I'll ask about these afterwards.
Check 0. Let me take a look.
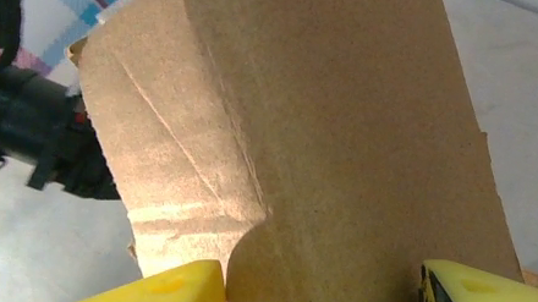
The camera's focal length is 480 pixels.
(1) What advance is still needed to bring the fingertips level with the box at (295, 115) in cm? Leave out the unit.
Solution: 0.9
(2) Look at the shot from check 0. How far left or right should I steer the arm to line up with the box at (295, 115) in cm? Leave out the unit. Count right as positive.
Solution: -0.5
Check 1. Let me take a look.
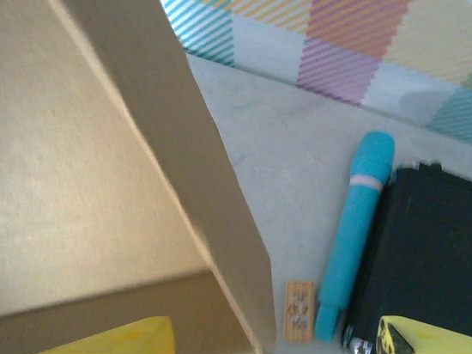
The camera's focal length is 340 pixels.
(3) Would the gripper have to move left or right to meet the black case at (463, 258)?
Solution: right
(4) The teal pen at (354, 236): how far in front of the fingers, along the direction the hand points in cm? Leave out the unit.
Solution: 23.4
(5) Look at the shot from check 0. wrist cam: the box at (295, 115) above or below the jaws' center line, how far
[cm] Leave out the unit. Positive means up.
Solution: 3.3
